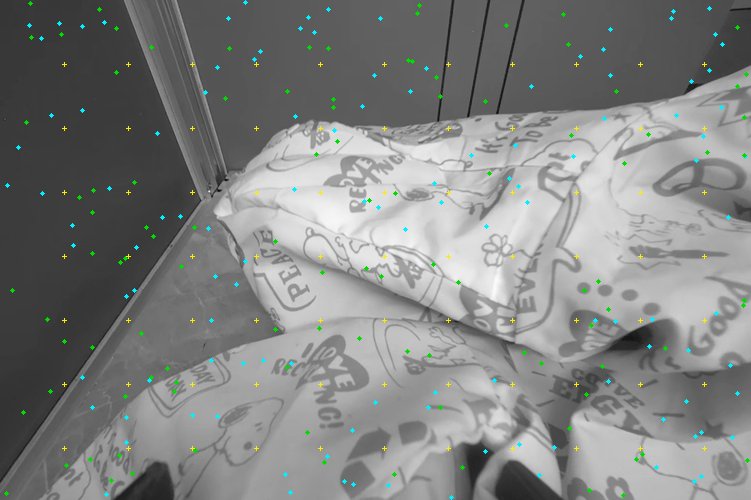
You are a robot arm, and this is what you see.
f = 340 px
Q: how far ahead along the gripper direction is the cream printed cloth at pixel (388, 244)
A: 9 cm
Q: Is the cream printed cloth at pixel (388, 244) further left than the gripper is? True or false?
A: false
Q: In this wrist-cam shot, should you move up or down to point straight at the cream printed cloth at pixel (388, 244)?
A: up
